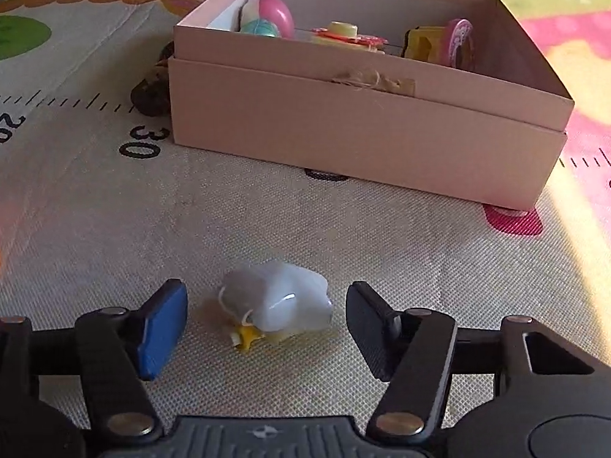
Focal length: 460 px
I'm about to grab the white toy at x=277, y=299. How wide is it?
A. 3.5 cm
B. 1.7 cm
A
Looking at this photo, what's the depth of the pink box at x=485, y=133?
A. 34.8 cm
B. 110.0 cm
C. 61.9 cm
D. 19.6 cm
D
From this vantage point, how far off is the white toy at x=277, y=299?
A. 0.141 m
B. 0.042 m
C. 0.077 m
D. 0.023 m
A
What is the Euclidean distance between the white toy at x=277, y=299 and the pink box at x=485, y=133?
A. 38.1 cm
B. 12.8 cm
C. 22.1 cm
B
